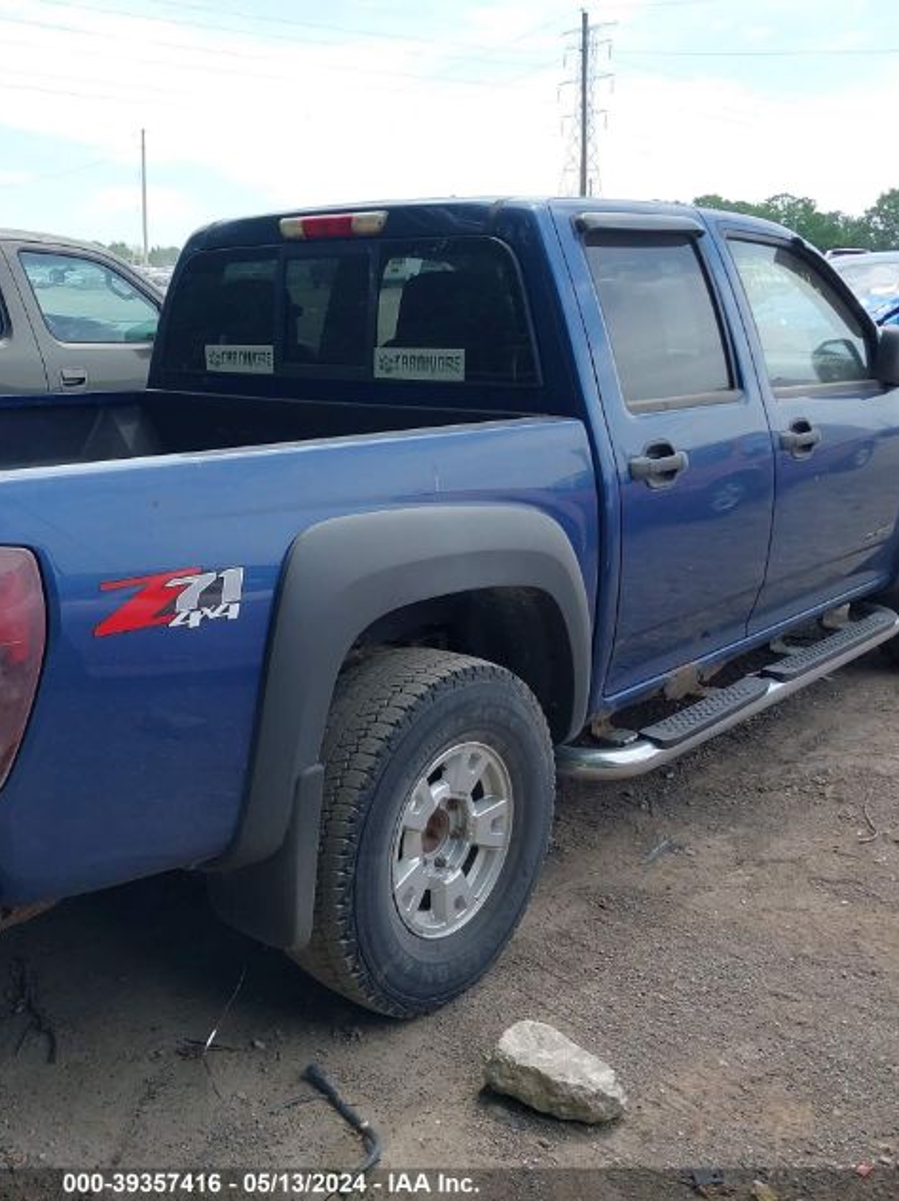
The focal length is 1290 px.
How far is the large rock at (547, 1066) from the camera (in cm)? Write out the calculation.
Edge pixels: (492, 1047), (626, 1108)
Physical span ≈ 30.9 cm
Span in the image = √((626 - 492)² + (1108 - 1047)²) = 147 px
Distance from the camera = focal length · physical span / span in the image = 1290 · 30.9 / 147 = 271.2 cm
